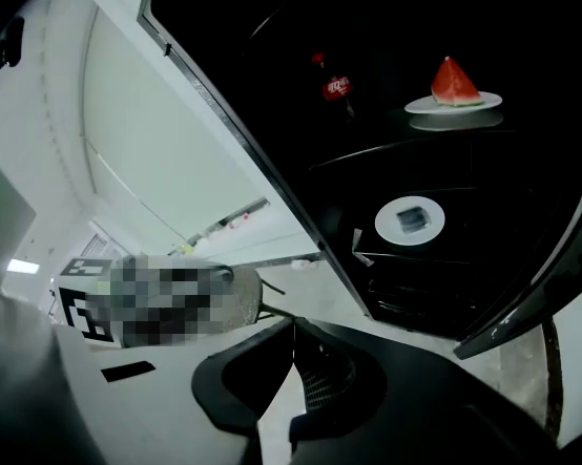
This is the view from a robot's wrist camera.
Question: Would you say the spot at pixel (222, 156) or the spot at pixel (427, 216) is farther from the camera?
Answer: Between the spot at pixel (222, 156) and the spot at pixel (427, 216), the one lying at greater depth is the spot at pixel (222, 156).

Question: Would you say the spot at pixel (282, 183) or the spot at pixel (195, 142) is farther from the camera?
Answer: Between the spot at pixel (282, 183) and the spot at pixel (195, 142), the one lying at greater depth is the spot at pixel (195, 142).

Question: Would you say the spot at pixel (212, 216) or the spot at pixel (210, 237) is farther from the camera?
Answer: Between the spot at pixel (212, 216) and the spot at pixel (210, 237), the one lying at greater depth is the spot at pixel (210, 237).

Question: How far back from the lens is the spot at pixel (327, 227)? Roughly is fine.
Answer: Seen from the camera, the spot at pixel (327, 227) lies at a depth of 0.28 m.

Question: Length of the straight line joining the spot at pixel (282, 183) and the spot at pixel (212, 216)? Roughly is fine.
Answer: A straight line from the spot at pixel (282, 183) to the spot at pixel (212, 216) would be 1.21 m long.

